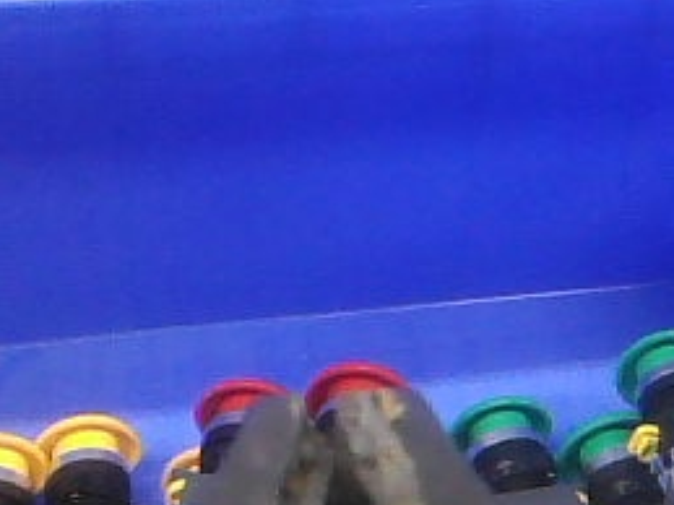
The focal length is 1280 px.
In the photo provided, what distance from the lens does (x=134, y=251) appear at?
499 millimetres

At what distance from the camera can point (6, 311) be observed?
0.51m

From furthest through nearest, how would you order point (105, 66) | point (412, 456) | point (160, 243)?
point (160, 243)
point (105, 66)
point (412, 456)

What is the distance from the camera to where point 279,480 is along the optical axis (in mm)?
97

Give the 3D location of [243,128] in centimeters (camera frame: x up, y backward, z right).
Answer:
(4.6, -47.2, -3.5)

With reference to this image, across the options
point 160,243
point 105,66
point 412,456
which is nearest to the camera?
point 412,456

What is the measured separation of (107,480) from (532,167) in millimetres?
203

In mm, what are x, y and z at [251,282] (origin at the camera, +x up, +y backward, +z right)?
(-12, -519, -35)

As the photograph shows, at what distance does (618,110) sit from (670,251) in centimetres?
8.1

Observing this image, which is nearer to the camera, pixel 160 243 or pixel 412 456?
pixel 412 456

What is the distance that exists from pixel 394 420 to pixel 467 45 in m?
0.38

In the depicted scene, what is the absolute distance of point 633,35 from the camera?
0.48 meters

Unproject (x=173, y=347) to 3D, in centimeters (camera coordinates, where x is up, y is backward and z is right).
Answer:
(-3.8, -52.0, -6.6)

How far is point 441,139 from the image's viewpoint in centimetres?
49.2

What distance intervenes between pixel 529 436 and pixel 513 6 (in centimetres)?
15.3

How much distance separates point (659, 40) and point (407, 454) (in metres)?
0.41

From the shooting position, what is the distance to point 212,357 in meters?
0.52

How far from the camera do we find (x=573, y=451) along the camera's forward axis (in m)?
0.46

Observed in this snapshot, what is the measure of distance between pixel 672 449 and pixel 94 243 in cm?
22.5

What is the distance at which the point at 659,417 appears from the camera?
43.4 cm

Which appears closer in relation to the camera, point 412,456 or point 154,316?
point 412,456

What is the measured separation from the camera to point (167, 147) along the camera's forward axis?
472 millimetres
